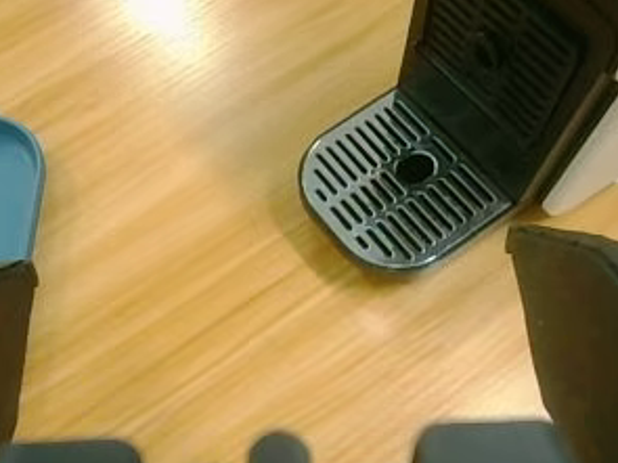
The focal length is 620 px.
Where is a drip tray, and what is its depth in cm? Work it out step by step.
Location: (390, 189)
Opposite edges: (332, 130), (452, 250)
Apparent size = √((452 − 332)² + (250 − 130)²) = 170 px
Actual size ≈ 8.1 cm
Depth = focal length × actual size ÷ apparent size = 620 × 8.1 ÷ 170 = 29.5 cm
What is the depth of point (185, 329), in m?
0.292
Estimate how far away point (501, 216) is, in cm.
28.3
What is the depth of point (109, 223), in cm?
31.4
